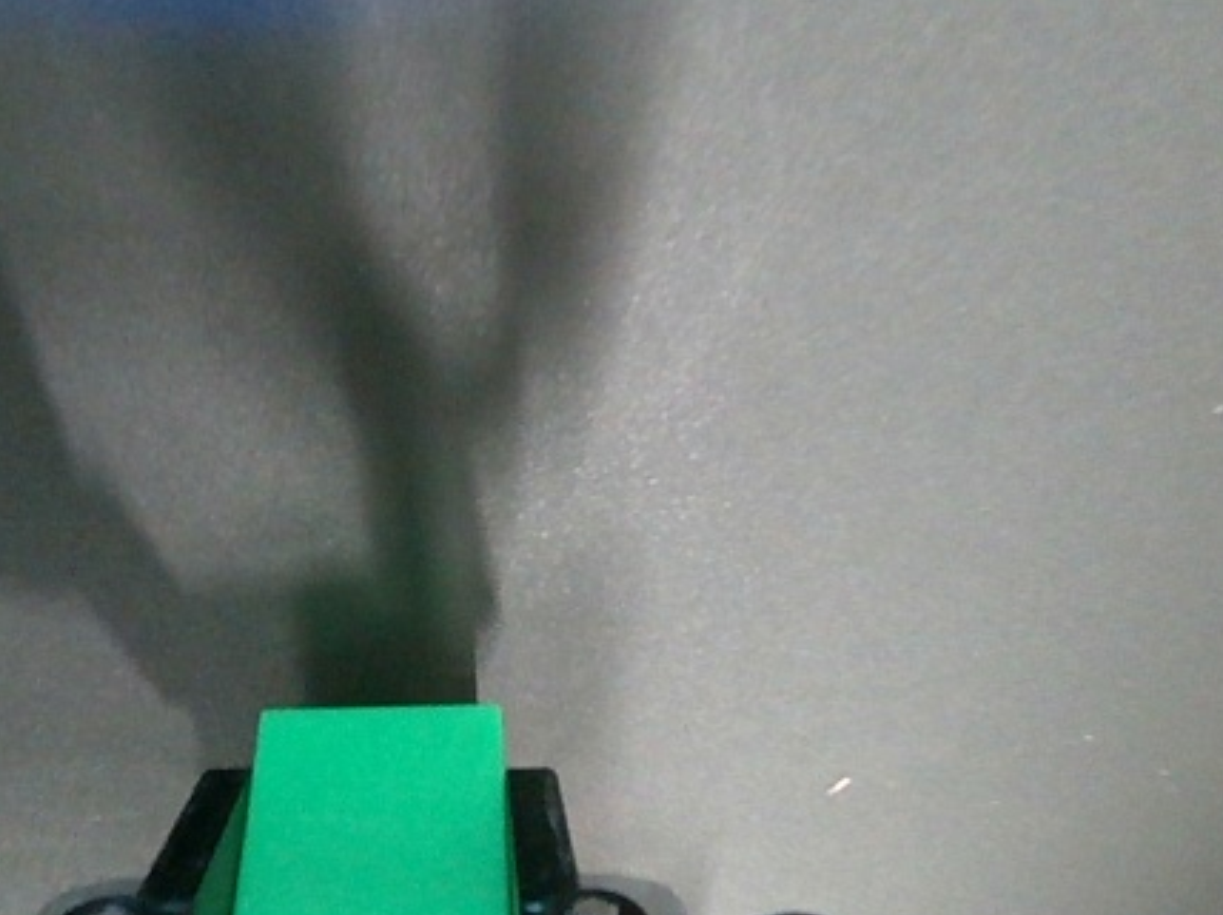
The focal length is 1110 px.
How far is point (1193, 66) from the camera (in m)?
0.121
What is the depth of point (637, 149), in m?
0.121
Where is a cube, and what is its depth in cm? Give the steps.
Pixel: (374, 870)
Opposite edges: (236, 887), (515, 880)
Span in pixels = √((515 - 236)² + (887 - 880)²) = 279 px
Physical span ≈ 3.4 cm
Distance from the camera = focal length · physical span / span in pixels = 1110 · 3.4 / 279 = 13.5 cm
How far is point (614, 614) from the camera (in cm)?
16.7
